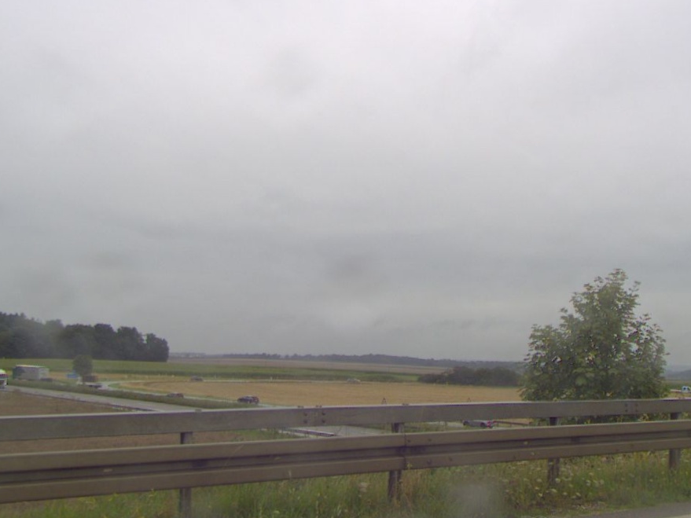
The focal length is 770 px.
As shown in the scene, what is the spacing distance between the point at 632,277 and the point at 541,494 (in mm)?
10076

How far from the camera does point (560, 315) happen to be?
54.7 ft

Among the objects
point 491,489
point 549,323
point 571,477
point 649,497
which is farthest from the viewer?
point 549,323

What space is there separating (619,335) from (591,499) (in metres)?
8.65

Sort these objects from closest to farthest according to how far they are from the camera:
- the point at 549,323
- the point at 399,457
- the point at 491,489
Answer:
the point at 399,457 < the point at 491,489 < the point at 549,323

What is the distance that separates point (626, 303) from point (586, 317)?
116cm

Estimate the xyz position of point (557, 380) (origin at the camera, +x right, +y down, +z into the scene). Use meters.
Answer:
(4.38, 2.42, 15.88)

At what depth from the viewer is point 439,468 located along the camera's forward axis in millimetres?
7492

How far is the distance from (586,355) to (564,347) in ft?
1.74

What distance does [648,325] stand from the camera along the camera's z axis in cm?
1639

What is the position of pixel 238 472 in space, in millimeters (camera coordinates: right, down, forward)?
(-802, 1548, 5699)

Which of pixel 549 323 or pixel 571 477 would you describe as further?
pixel 549 323

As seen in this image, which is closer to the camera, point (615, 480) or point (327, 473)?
point (327, 473)

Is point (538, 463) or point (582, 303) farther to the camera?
point (582, 303)

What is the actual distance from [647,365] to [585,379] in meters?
1.44

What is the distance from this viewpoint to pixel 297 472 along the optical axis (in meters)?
5.98

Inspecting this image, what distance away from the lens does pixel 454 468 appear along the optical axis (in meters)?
7.56

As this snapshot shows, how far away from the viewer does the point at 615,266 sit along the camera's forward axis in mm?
16057

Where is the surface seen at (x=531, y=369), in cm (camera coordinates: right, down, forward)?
(380, 217, 1575)

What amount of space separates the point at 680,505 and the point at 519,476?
1.49 m

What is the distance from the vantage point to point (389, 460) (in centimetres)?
646

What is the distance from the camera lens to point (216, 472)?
18.2ft

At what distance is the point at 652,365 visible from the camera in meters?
15.5
